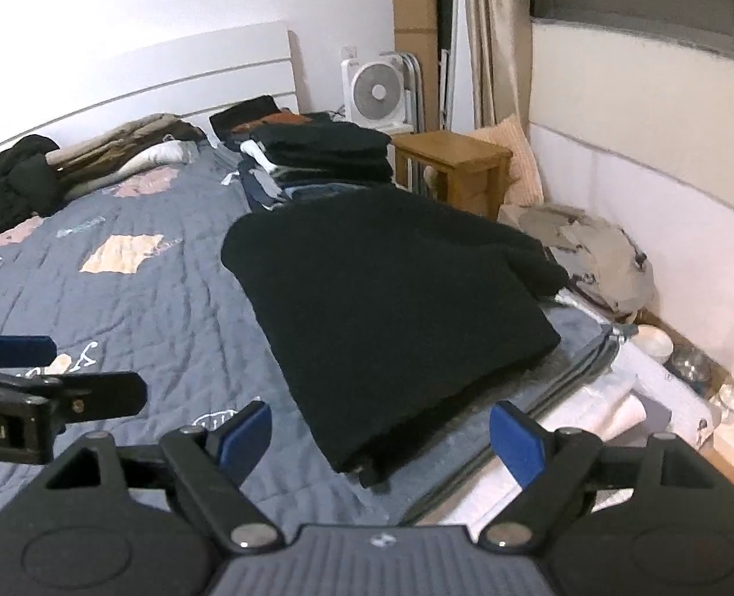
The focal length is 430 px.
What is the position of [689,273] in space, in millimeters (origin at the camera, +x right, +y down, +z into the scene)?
(901, -75, 970)

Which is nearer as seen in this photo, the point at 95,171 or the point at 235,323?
the point at 235,323

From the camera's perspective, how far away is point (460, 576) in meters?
0.047

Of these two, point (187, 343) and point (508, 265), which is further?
point (187, 343)

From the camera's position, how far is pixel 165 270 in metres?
0.829

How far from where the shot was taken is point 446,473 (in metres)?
0.283

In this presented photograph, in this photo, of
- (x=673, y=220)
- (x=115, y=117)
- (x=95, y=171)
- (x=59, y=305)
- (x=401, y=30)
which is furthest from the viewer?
(x=401, y=30)

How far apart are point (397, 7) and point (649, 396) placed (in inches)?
76.49

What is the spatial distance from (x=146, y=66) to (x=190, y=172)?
0.674 metres

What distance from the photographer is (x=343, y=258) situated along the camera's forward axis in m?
0.416

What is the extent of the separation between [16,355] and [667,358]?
1326mm

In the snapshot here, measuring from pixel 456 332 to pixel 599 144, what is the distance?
1155 millimetres

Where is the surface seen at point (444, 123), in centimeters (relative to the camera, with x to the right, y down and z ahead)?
(35.1, -80.4, 185.9)

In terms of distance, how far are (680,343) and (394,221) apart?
3.568ft

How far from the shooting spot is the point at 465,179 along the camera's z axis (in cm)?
130.8

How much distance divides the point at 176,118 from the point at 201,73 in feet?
0.795

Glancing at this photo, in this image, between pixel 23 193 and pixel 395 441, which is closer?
pixel 395 441

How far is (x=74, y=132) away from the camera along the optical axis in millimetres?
1484

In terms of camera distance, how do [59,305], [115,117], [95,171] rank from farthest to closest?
[115,117] > [95,171] > [59,305]

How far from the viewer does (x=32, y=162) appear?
1216 millimetres

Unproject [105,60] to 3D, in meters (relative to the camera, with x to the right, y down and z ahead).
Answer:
(-1.136, -1.025, 1.413)

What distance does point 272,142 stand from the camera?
817mm

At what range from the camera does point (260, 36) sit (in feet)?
5.435
